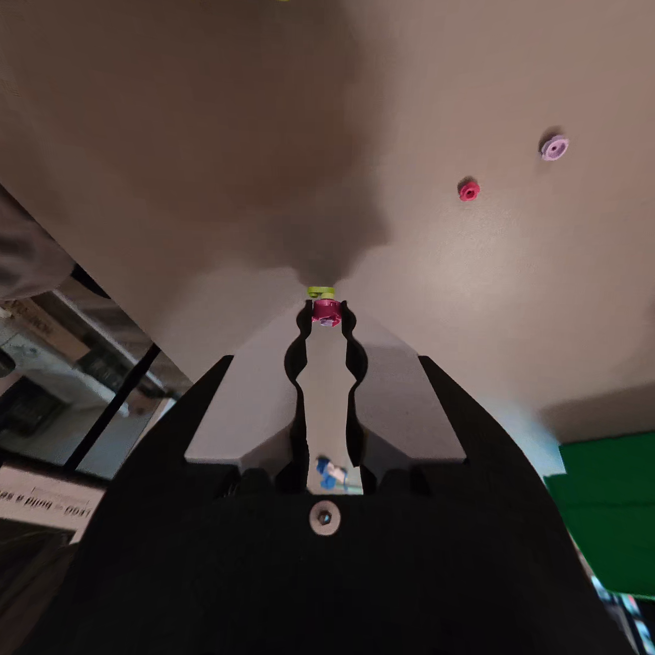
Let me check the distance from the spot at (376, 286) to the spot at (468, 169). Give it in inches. 2.8 inches.
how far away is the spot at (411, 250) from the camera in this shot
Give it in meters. 0.141 meters.
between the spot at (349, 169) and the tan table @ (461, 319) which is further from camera The tan table @ (461, 319).
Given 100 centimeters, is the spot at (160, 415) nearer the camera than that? Nope.
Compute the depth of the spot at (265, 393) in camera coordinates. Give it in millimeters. 81 millimeters.
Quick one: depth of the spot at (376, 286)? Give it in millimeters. 161 millimeters.
